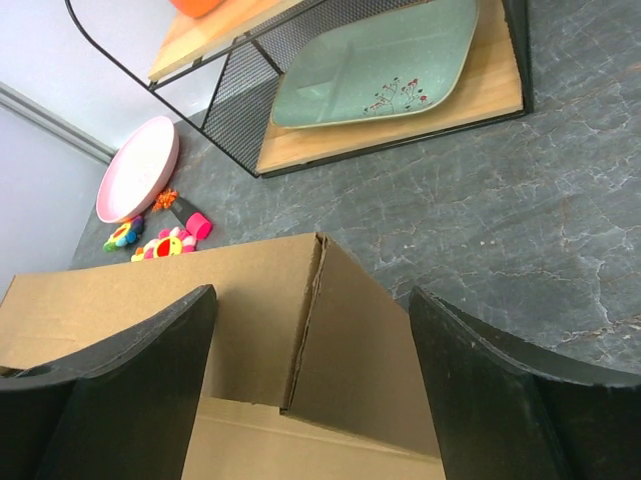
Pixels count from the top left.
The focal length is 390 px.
1. Are the gripper's fingertips right or left of the glazed teal tray located at (393, 64) from this viewpoint?
left
2. With the box located at (314, 395) as the destination, does the glazed teal tray located at (393, 64) travel closer to the camera or farther from the camera?
closer
3. On screen, must the box located at (314, 395) move down or up to reach the glazed teal tray located at (393, 64)?
up
